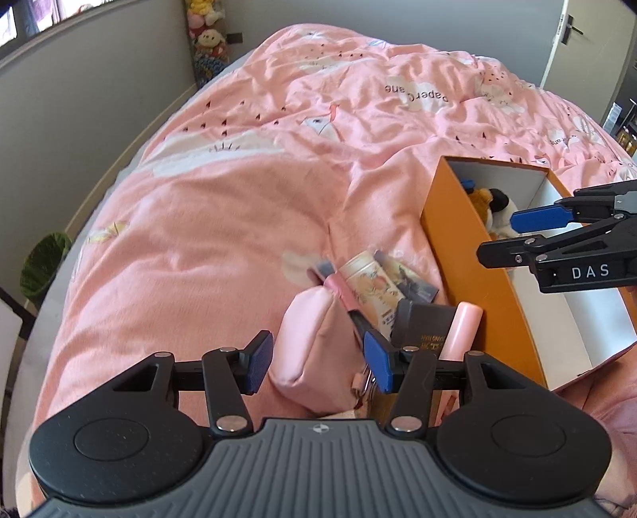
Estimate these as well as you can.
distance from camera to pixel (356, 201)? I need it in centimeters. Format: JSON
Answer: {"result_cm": 39.8}
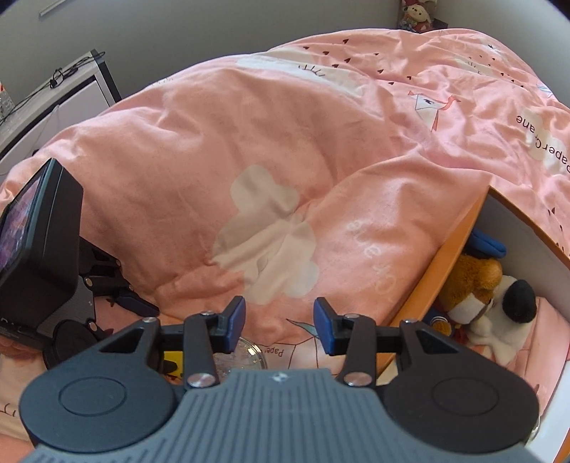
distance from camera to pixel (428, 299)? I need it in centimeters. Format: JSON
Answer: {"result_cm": 13.9}
